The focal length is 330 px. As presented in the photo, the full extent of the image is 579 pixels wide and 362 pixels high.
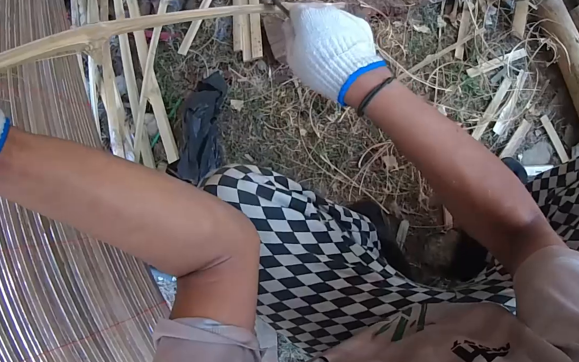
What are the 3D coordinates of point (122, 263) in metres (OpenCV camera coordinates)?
(-0.363, 0.187, 0.631)

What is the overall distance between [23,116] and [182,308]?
58.1 centimetres

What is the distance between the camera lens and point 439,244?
0.639 m

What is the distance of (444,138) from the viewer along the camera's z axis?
0.284 m

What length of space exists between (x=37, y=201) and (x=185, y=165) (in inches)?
17.95

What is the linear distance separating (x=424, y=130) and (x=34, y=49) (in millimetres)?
336

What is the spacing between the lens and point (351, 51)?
30.1cm

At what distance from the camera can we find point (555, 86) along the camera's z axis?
53.7cm

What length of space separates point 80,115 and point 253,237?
0.651 m

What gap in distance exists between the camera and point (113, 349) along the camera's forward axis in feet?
1.628

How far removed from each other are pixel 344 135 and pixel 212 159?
0.995 feet

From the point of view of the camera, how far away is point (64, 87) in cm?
66.1

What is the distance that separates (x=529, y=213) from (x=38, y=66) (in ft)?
3.230

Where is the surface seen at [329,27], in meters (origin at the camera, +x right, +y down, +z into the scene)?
(0.042, -0.157, 0.305)

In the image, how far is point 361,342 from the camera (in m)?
0.303

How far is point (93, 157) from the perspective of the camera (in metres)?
0.210

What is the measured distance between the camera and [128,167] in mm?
232

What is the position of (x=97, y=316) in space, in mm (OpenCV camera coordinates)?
(-361, 266, 502)
